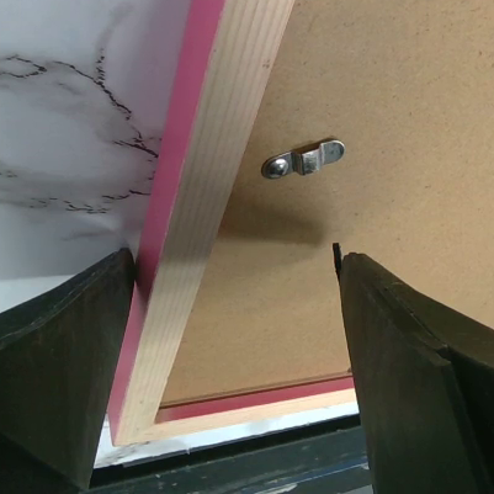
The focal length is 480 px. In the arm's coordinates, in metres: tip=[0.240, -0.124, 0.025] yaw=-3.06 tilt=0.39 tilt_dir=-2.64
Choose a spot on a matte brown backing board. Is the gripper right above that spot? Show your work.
Matte brown backing board: pixel (467, 41)
Where the gripper would land: (235, 254)
Gap right in the image ≈ 0.069 m
Gap up in the image ≈ 0.060 m
Image right, in the arm's axes = (cos(yaw), sin(yaw)) = (cos(-3.06), sin(-3.06)) = (-0.997, -0.082)
Image up, in the arm's axes = (-sin(yaw), cos(yaw)) = (0.082, -0.997)
Move = gap right × image right + gap up × image up = 0.069 × (-0.997, -0.082) + 0.060 × (0.082, -0.997) = (-0.064, -0.065) m
New position = tip + move = (0.240, -0.124) + (-0.064, -0.065) = (0.176, -0.189) m
Distance to move = √((-0.064)² + (-0.065)²) = 0.091 m
Lined up (within 0.02 m)? 0.091 ≥ 0.02, so no
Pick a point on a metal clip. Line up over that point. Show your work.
Metal clip: pixel (304, 160)
Where the gripper would land: (235, 254)
Gap right in the image ≈ 0.021 m
Gap up in the image ≈ 0.032 m
Image right, in the arm's axes = (cos(yaw), sin(yaw)) = (cos(-3.06), sin(-3.06)) = (-0.997, -0.082)
Image up, in the arm's axes = (-sin(yaw), cos(yaw)) = (0.082, -0.997)
Move = gap right × image right + gap up × image up = 0.021 × (-0.997, -0.082) + 0.032 × (0.082, -0.997) = (-0.018, -0.034) m
New position = tip + move = (0.240, -0.124) + (-0.018, -0.034) = (0.222, -0.158) m
Distance to move = √((-0.018)² + (-0.034)²) = 0.038 m
Lined up to begin with (within 0.02 m)? 0.038 ≥ 0.02, so no
